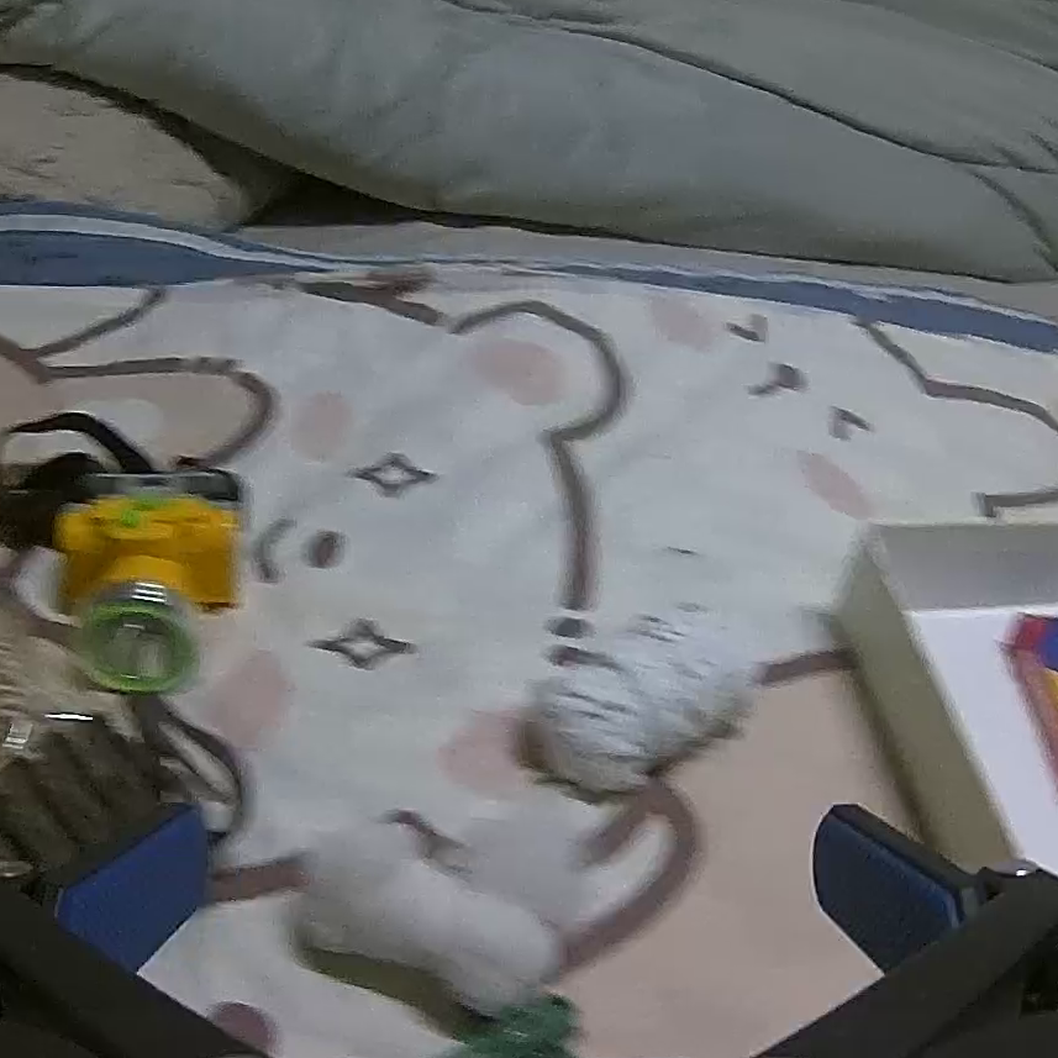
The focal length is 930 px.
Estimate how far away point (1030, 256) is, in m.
0.694
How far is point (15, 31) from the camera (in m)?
0.465
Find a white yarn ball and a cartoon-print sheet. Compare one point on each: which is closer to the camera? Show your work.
White yarn ball: at (625, 722), depth ≈ 29.1 cm
Cartoon-print sheet: at (514, 438), depth ≈ 43.8 cm
Depths: 29.1 < 43.8
Closer: white yarn ball
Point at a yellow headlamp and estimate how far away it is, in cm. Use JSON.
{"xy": [143, 562], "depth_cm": 32.5}
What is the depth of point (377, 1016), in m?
0.239
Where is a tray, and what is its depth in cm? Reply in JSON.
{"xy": [884, 587], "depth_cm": 32.8}
